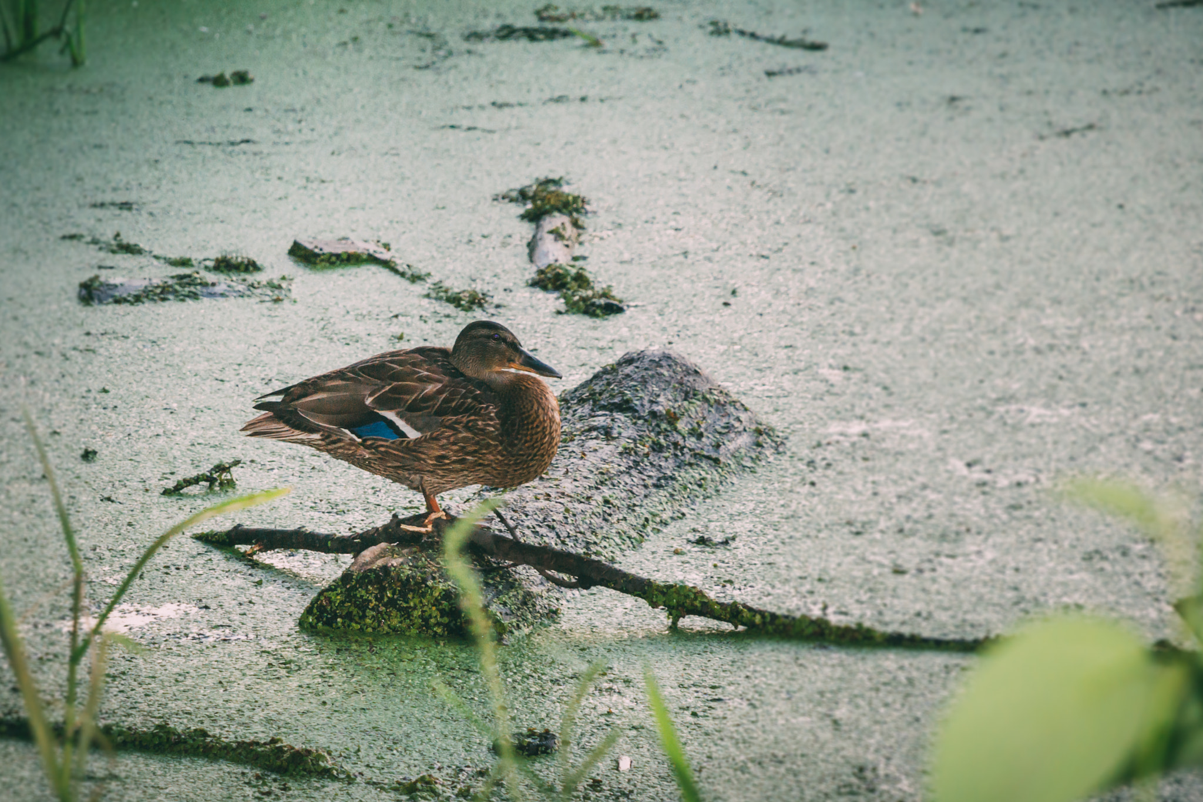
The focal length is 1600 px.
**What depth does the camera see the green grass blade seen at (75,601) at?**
Depth: 128.3 cm.

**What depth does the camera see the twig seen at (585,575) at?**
Depth: 177.5 cm.

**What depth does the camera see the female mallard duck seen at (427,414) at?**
Depth: 191.4 cm.

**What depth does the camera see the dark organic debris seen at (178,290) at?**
Depth: 258.0 cm.

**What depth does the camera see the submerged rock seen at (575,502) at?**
Depth: 194.5 cm.

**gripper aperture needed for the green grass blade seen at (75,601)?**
roughly 0.9 cm

